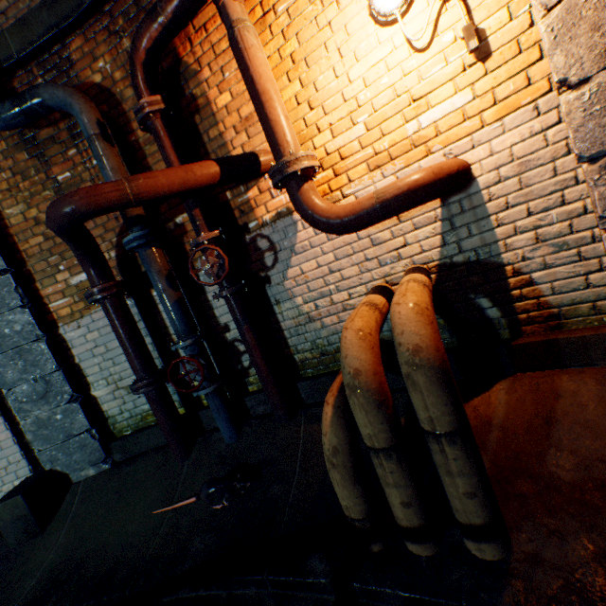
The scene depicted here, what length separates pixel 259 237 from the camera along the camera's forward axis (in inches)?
114

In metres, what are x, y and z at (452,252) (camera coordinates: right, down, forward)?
(1.12, -0.38, 2.27)

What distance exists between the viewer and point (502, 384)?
216cm

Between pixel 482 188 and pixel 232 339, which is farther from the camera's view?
pixel 232 339

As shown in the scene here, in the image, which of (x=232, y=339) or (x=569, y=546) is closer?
(x=569, y=546)

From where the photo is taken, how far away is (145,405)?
3543mm

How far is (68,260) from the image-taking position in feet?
11.0

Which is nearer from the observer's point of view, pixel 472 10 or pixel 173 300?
pixel 472 10

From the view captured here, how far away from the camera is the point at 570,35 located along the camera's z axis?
150cm

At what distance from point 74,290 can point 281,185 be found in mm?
2763

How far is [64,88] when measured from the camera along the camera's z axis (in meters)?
2.69

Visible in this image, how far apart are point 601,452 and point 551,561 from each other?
0.66 meters

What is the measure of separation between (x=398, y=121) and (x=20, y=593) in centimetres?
482

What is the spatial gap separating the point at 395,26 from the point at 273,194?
144 cm

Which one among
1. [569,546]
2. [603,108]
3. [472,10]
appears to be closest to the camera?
[569,546]

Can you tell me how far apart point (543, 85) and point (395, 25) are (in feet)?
3.34

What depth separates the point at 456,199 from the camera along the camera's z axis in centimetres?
215

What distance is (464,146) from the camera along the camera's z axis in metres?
2.04

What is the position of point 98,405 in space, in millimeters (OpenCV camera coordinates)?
(-2404, 1205, 3553)

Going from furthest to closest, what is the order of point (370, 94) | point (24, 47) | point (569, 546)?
point (24, 47)
point (370, 94)
point (569, 546)

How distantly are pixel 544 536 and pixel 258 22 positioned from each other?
12.5ft

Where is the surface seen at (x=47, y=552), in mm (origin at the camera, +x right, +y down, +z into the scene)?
(-2393, 2340, 2842)

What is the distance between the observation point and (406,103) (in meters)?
2.13
